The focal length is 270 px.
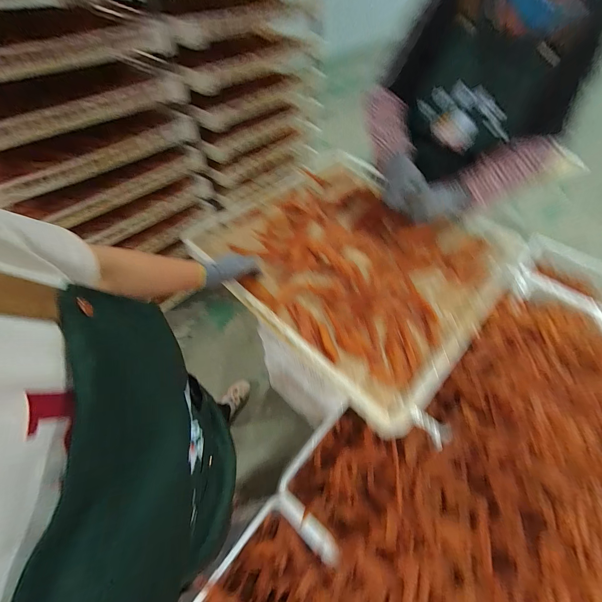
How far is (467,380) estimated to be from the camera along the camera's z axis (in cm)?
104.3

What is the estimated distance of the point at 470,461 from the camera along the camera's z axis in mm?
920

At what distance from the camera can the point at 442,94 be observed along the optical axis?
26.15 inches

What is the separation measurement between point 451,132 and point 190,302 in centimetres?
143.4

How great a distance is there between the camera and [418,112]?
0.72 metres

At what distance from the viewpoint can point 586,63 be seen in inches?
21.50

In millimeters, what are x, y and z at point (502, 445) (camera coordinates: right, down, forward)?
(696, 497, 914)

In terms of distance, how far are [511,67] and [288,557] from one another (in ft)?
4.74

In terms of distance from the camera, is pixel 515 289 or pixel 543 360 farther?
pixel 515 289

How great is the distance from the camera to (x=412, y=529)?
77.1 cm

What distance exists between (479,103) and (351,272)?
1.679ft

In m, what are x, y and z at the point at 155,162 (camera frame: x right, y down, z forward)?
(-0.524, -0.500, 0.956)

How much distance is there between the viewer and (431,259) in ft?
2.39

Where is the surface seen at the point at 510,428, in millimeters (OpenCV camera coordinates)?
(735, 446, 930)

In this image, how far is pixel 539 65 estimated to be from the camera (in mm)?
586

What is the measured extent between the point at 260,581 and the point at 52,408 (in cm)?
98.7

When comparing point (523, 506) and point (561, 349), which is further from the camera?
point (561, 349)

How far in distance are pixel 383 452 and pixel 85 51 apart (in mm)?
1418

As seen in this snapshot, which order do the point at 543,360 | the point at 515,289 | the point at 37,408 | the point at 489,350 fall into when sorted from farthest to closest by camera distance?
the point at 515,289 → the point at 489,350 → the point at 543,360 → the point at 37,408

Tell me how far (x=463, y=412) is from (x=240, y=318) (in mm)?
1145

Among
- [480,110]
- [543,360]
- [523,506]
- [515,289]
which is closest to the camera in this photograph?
[480,110]

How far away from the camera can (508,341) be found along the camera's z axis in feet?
3.79

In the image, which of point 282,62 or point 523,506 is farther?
point 282,62
